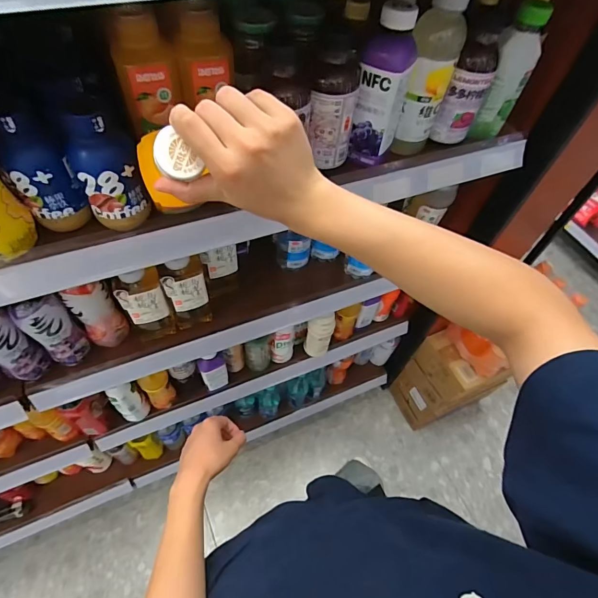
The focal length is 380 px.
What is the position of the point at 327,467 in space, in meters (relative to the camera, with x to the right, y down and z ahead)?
(0.110, 0.651, 1.446)

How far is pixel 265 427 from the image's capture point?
1.44 meters

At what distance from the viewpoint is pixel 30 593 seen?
113.4cm

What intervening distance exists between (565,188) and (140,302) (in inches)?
37.08

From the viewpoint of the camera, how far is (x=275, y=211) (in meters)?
0.31

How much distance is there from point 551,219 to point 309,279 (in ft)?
2.04

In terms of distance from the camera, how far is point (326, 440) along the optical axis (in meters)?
1.48

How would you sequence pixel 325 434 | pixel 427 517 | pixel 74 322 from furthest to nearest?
pixel 325 434
pixel 74 322
pixel 427 517

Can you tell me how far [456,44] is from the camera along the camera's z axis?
477 mm

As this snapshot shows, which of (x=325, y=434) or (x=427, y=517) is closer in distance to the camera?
(x=427, y=517)

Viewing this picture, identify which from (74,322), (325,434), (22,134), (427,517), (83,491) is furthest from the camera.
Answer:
(325,434)

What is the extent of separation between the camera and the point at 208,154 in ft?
0.86

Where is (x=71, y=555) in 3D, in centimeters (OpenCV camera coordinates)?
(-75.1, 84.8, 121.5)

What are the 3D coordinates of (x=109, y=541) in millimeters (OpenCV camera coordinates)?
(-621, 796, 1209)

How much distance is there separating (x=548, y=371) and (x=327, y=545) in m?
0.23

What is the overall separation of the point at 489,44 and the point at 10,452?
1.22 m

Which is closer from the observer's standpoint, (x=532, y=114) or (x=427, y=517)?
(x=427, y=517)

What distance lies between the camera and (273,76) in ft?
1.38

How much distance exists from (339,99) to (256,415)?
102.8cm

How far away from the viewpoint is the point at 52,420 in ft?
2.69

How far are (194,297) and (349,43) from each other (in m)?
0.43

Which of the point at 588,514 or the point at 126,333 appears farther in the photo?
the point at 126,333

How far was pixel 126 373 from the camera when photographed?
788mm
